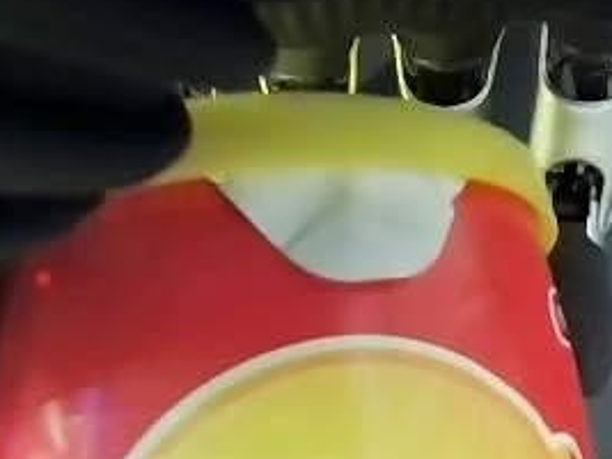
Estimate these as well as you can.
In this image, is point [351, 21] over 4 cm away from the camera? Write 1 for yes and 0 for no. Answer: 1
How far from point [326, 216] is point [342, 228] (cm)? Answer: 0.2
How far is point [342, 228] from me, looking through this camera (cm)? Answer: 7.8
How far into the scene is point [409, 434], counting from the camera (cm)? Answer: 7.4
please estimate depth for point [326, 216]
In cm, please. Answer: 7.8
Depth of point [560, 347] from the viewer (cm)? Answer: 9.0
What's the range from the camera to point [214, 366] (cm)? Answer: 7.6
